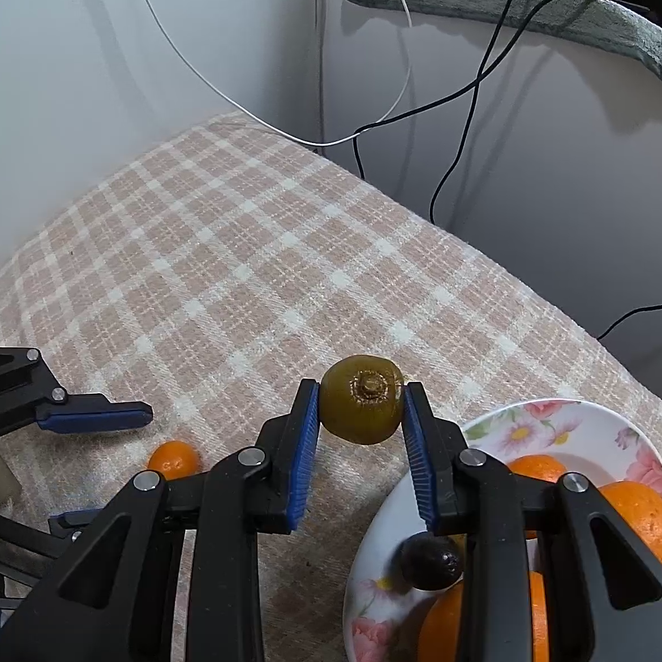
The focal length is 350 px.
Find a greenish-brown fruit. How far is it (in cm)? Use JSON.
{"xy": [362, 388], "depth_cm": 10.7}
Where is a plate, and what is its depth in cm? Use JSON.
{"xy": [592, 439], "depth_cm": 13.4}
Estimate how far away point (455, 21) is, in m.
0.237
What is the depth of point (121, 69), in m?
0.212
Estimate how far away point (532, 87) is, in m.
0.239
